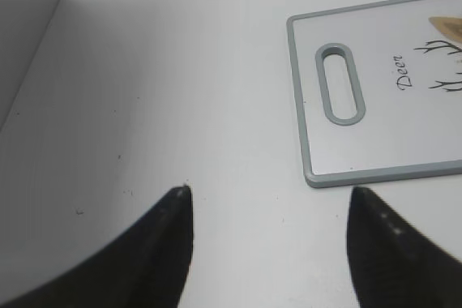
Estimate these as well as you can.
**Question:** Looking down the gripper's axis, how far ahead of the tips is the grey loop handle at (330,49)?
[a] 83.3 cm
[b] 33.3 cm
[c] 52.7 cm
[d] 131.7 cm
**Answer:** b

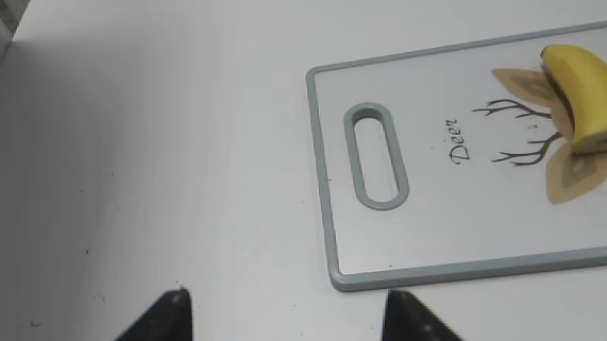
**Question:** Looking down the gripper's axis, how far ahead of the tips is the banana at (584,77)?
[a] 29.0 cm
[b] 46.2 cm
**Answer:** a

